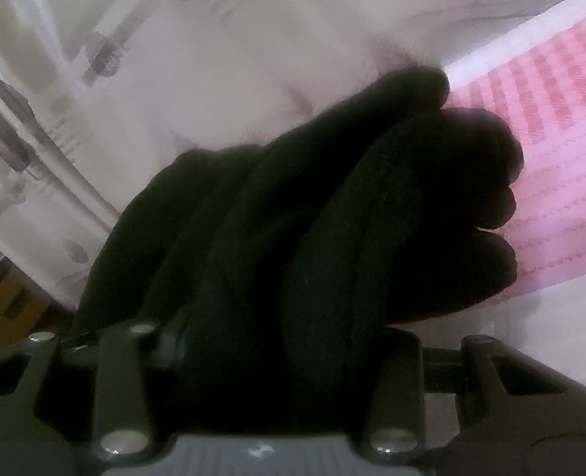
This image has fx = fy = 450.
Measured from the camera, the point at (240, 57) is 59.9 centimetres away.
Measured from the camera, the point at (386, 65) is 54.6 centimetres away.
Measured from the camera, the point at (429, 50) is 51.4 centimetres away.
Measured from the camera, the point at (52, 241) is 109.3 centimetres away.
Measured from the camera, the point at (21, 14) is 60.7 centimetres away.
Measured from the camera, the point at (577, 52) is 31.8 centimetres away.
In camera coordinates, the point at (111, 355) has a depth of 8.0 centimetres.
